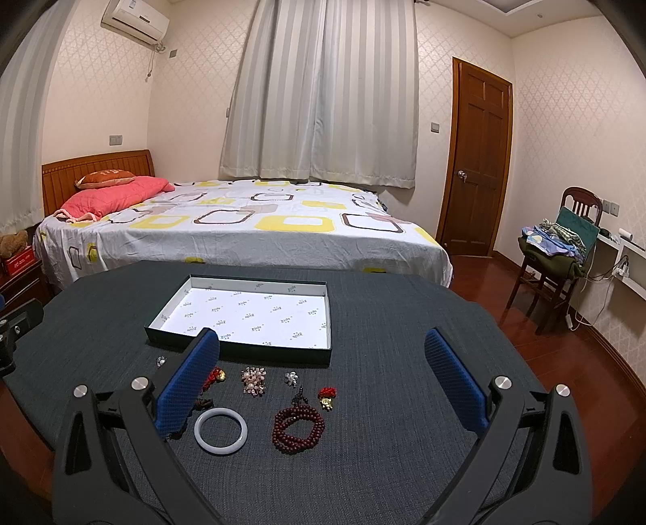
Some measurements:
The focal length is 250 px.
Estimate the distance that separates the surface at (221,124) and the surface at (129,250). Tell me briefly.
Best guess: 1.62 meters.
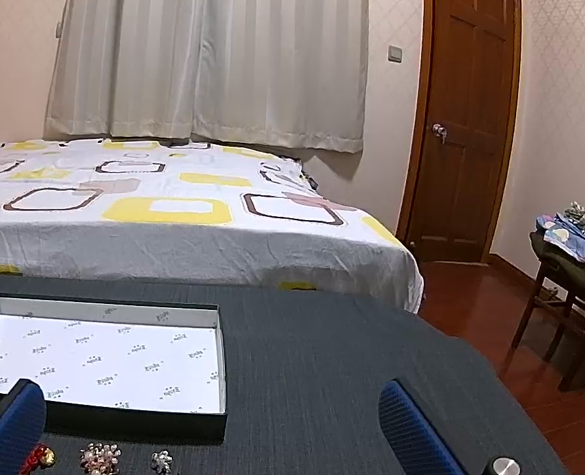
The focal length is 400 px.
Estimate the distance that separates the surface at (316,279) and the surface at (164,54). Tell me briefly.
Best guess: 1.58 meters.
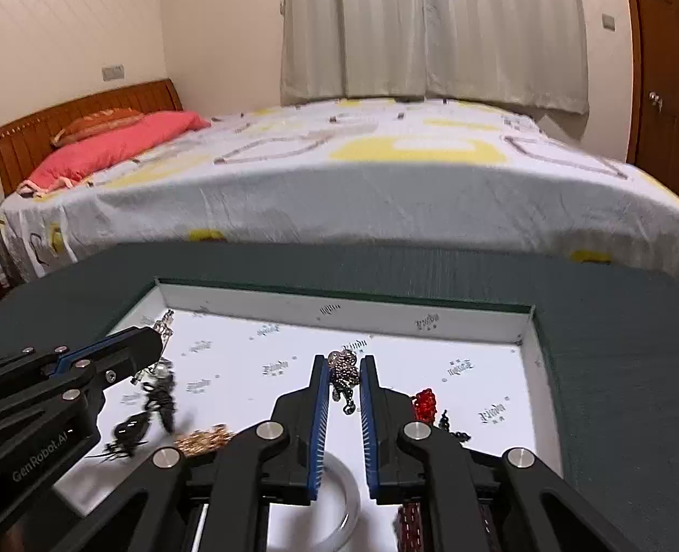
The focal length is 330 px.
Estimate the distance that separates the surface at (238,88) and the surface at (97,242). Tell me briefly.
Best guess: 1.58 meters.
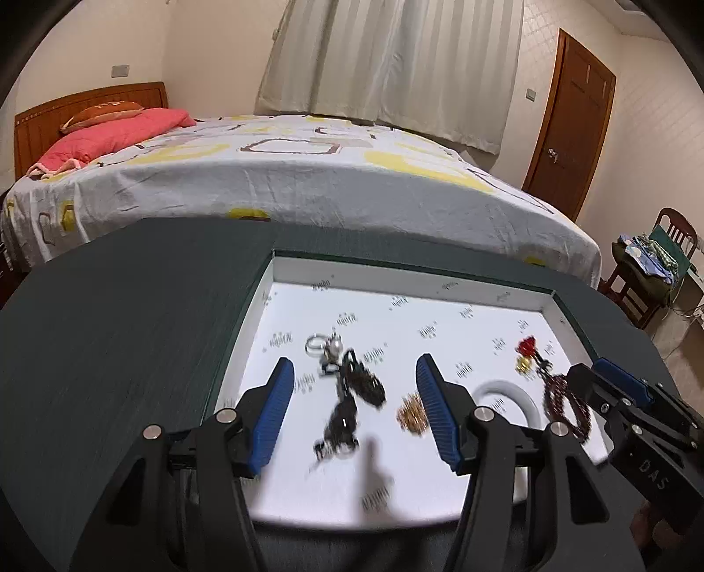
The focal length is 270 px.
Estimate the distance that separates the surface at (510,155) and the surface at (387,299). Tell me briefly.
Best guess: 2.04 meters.
